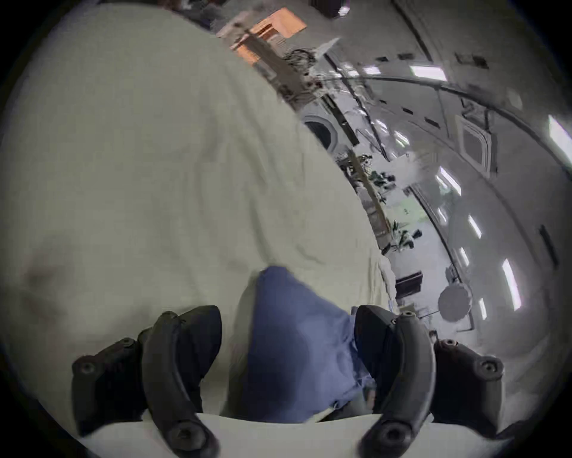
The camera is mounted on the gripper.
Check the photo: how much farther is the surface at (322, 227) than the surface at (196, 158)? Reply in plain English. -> Seen from the camera, the surface at (322, 227) lies further off than the surface at (196, 158) by about 194 millimetres.
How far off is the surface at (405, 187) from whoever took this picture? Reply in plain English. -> The surface at (405, 187) appears at a camera distance of 6012 millimetres.
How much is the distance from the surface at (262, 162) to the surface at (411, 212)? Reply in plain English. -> The segment joining the surface at (262, 162) and the surface at (411, 212) has a length of 5839 millimetres.
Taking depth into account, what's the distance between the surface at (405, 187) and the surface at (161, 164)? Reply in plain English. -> The surface at (405, 187) and the surface at (161, 164) are 8099 millimetres apart.
